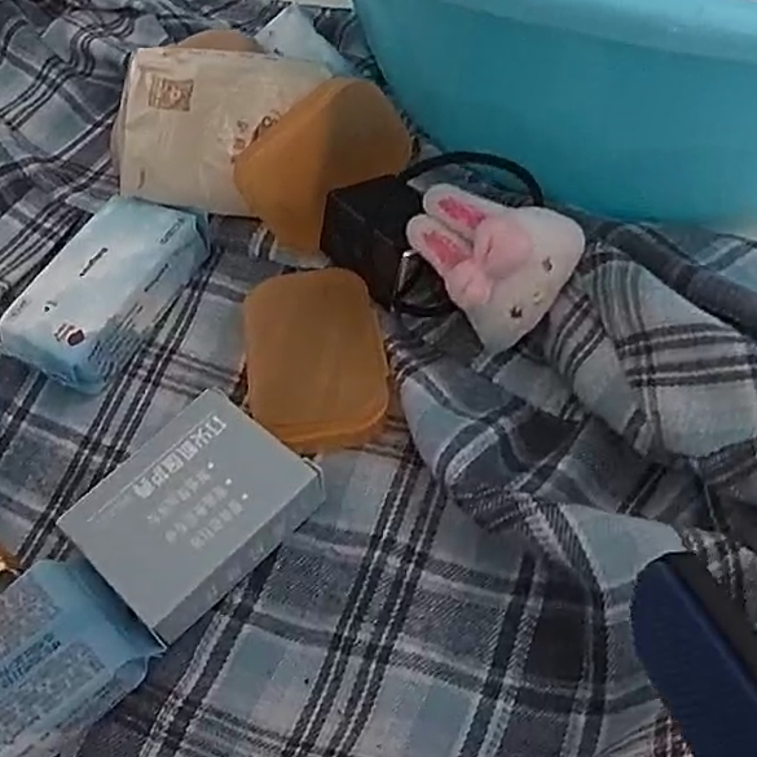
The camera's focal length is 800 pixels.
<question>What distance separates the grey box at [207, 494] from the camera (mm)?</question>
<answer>~215 millimetres.</answer>
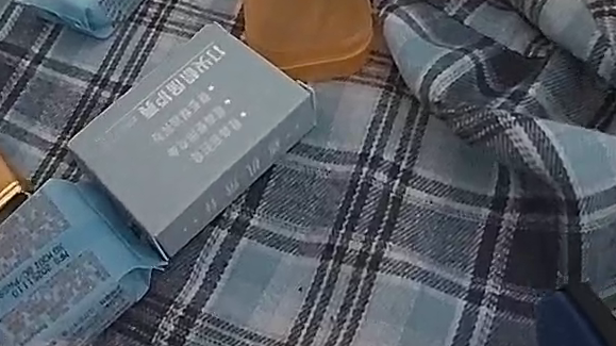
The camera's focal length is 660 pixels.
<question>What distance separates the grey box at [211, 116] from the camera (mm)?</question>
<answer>~193 millimetres.</answer>
